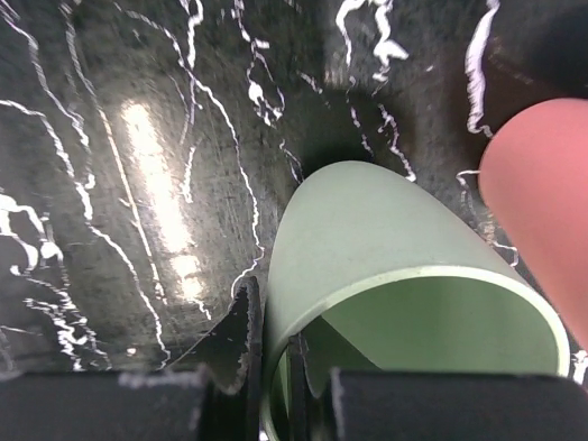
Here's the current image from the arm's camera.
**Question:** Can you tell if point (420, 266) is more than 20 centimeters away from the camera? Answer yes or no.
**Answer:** no

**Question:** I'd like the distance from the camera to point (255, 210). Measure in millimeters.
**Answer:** about 212 millimeters

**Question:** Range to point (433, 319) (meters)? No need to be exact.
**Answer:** about 0.16 meters

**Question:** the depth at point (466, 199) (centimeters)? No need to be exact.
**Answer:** about 21 centimeters

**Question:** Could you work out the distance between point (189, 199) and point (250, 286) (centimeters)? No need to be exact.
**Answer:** about 9 centimeters

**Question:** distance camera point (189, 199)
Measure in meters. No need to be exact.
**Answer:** about 0.21 meters

